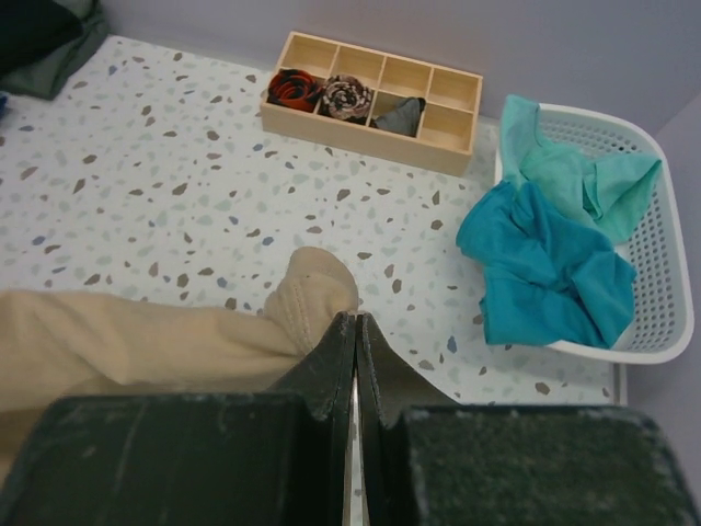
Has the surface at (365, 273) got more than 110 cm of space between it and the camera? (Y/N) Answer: N
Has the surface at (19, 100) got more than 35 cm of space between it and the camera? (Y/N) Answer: Y
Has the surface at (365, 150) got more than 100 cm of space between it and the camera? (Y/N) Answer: N
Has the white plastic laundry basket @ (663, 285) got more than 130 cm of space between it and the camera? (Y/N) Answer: N
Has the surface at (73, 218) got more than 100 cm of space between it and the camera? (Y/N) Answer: N
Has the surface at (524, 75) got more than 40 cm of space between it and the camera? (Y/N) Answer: Y
